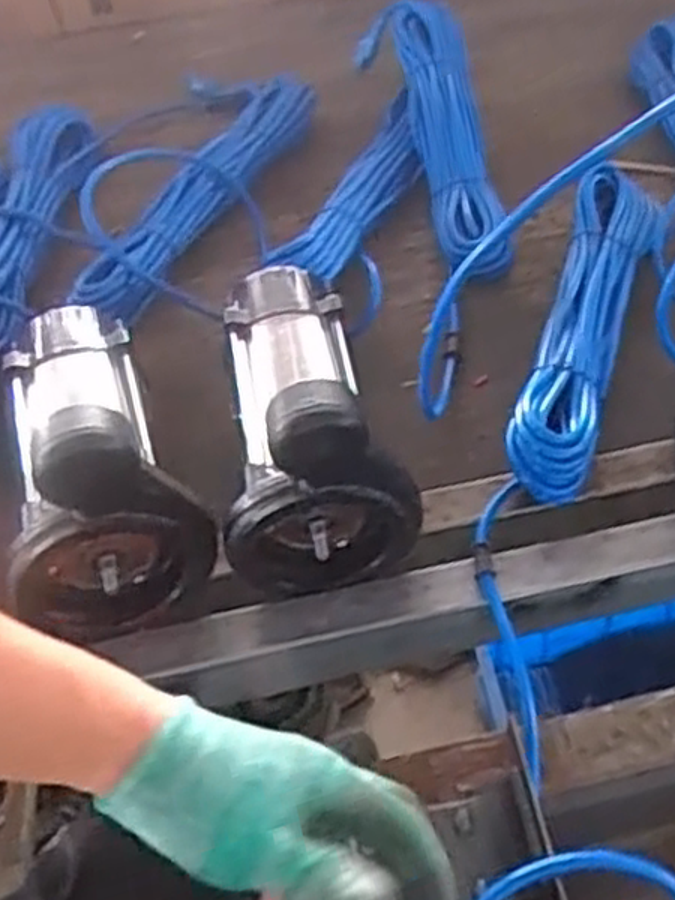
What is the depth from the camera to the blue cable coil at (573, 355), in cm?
77.7
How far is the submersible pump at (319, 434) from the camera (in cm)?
66.9
